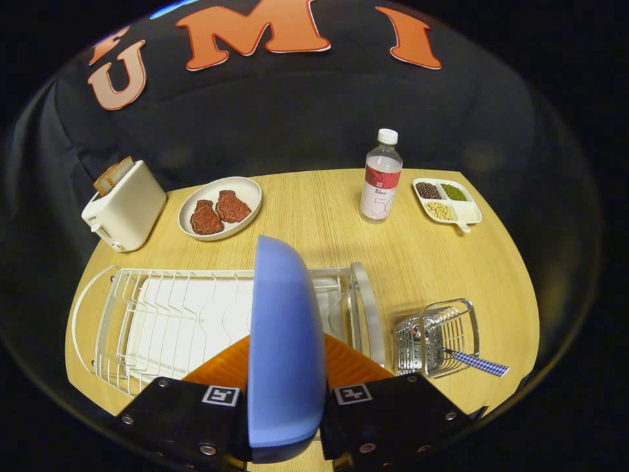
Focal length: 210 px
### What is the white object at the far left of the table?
It is a toaster with bread sticking out of the top.

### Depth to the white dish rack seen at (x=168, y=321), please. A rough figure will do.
Approx. 10 inches.

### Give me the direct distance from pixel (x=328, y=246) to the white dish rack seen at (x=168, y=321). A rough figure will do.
Approx. 12 inches.

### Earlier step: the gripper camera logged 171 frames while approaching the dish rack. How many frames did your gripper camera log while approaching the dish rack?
It logged 171 frames during the approach.

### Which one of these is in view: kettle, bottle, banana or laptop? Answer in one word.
Bottle

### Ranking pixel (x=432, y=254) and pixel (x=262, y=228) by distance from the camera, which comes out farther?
Pixel (x=262, y=228).

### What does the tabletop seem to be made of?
It seems to be made of light-coloured wood.

